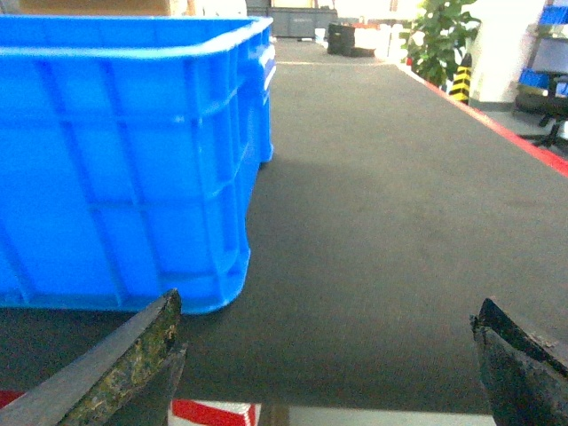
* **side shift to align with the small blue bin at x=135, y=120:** 87mm to the left
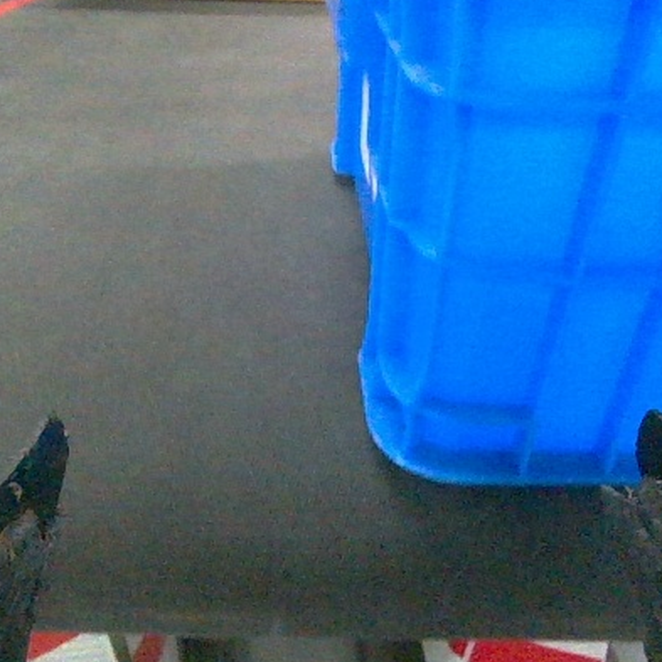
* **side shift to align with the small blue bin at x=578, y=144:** 64mm to the right
